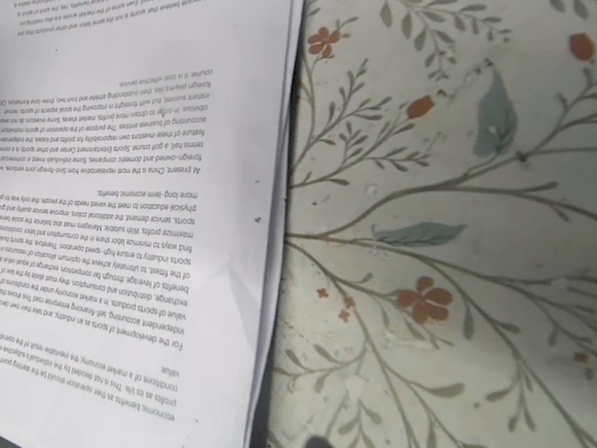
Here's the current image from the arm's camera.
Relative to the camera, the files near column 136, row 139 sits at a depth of 0.233 m.
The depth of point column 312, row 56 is 0.225 m.
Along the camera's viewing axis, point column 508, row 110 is 0.207 m out.
